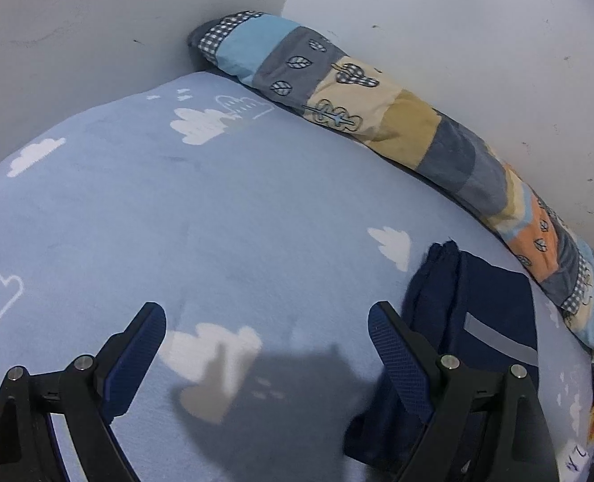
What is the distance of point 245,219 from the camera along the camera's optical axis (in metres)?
0.323

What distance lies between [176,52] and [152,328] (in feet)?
2.229

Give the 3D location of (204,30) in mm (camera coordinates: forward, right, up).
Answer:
(498, -212, 518)

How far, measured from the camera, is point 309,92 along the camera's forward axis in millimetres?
511

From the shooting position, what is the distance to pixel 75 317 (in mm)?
178

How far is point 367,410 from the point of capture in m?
0.221

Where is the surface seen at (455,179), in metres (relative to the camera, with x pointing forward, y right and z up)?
(0.498, 0.338, 0.124)

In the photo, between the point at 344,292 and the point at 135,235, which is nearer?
the point at 135,235

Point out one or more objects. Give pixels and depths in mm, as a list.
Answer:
- patchwork quilt roll [392, 116]: 501 mm
- bed [110, 205]: 263 mm

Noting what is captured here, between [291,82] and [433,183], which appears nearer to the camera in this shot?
[291,82]

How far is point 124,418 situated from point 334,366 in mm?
193

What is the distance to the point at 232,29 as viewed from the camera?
19.40 inches

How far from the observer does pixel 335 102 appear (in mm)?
510

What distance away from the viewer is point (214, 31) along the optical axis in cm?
49.4

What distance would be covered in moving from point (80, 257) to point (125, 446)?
187 millimetres

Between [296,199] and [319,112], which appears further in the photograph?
[319,112]

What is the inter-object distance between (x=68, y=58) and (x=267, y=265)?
0.490 meters

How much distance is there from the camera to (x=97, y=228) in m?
0.240
